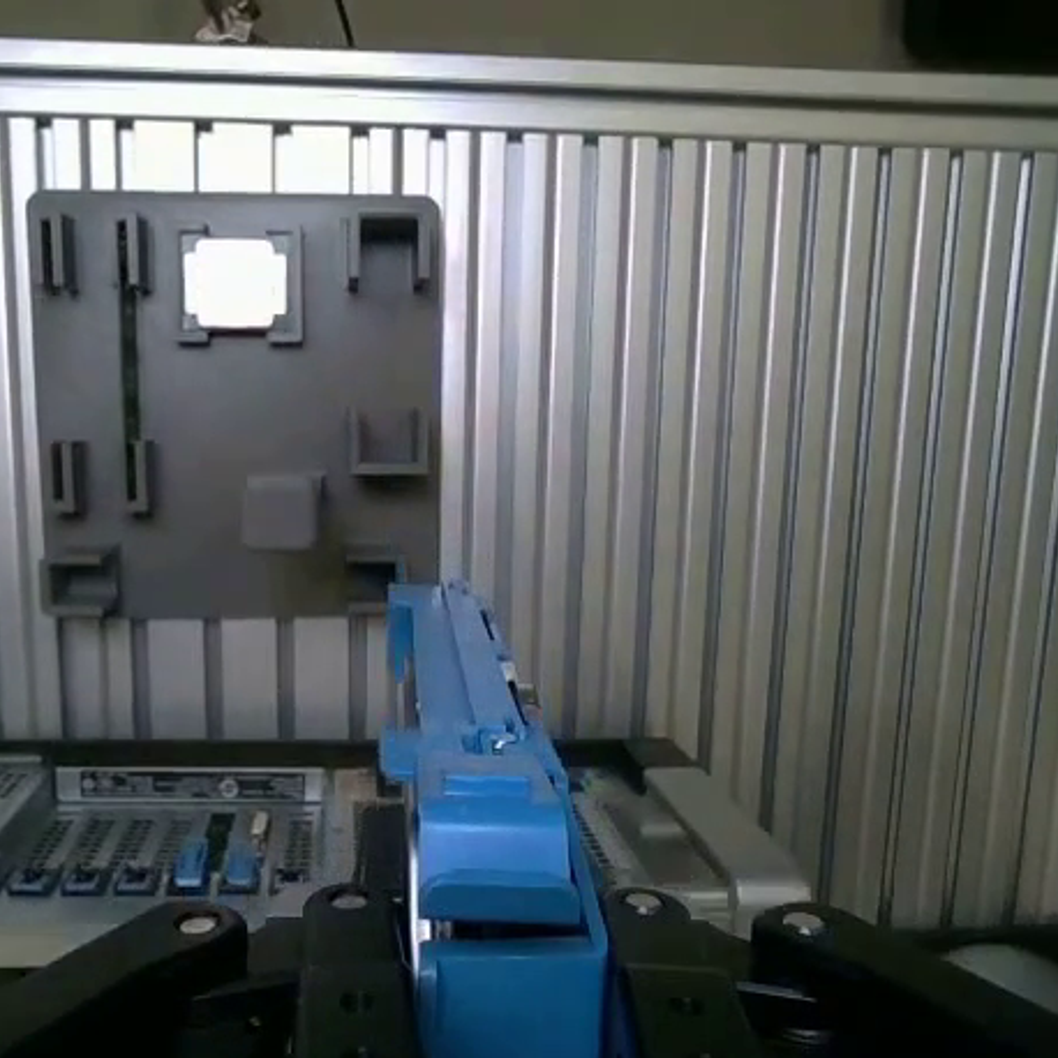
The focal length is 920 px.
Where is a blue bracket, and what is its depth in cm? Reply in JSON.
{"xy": [511, 982], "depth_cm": 10.4}
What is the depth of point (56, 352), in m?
0.463
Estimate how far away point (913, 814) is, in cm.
54.5
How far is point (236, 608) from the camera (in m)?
0.490
